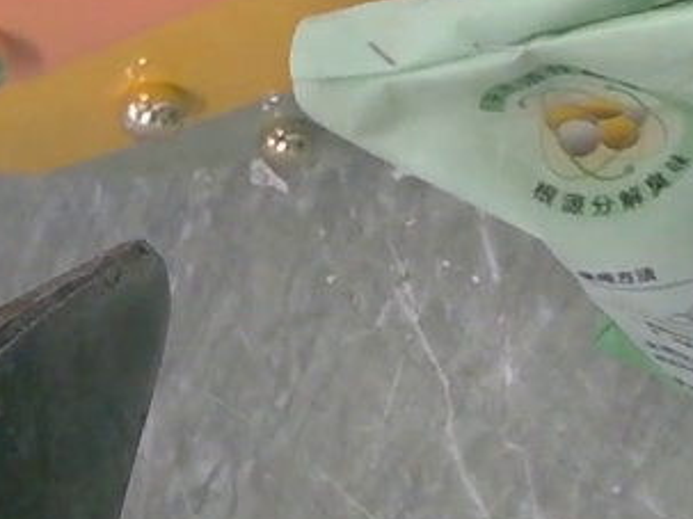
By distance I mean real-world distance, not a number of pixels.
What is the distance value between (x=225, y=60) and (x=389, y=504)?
21.7cm

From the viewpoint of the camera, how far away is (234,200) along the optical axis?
19.93 inches

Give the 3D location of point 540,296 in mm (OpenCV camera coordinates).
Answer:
(83, 15, 415)

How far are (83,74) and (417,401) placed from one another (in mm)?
205

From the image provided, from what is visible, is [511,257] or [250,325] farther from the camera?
[250,325]

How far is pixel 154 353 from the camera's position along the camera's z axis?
152mm

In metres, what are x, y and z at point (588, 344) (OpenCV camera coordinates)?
(0.100, 0.035, 0.403)

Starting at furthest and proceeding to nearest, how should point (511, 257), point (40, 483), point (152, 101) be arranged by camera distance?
point (511, 257)
point (152, 101)
point (40, 483)

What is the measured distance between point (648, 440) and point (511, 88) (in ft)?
0.842

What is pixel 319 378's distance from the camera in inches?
18.65

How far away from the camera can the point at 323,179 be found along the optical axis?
0.477m

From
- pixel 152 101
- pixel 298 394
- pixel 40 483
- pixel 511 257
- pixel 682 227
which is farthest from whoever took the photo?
pixel 298 394

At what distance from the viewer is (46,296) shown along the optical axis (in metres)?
0.125

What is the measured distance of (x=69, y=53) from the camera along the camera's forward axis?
316 mm

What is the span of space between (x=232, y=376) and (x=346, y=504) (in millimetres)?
86

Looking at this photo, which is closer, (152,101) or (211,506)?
(152,101)

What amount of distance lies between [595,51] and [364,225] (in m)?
0.309

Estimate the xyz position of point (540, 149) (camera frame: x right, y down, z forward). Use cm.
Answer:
(3.7, -2.1, 18.2)

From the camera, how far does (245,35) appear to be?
31.9cm

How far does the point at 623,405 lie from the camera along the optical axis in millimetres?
395

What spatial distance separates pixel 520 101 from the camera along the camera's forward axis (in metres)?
0.174

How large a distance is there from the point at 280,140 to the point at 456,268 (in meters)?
0.096
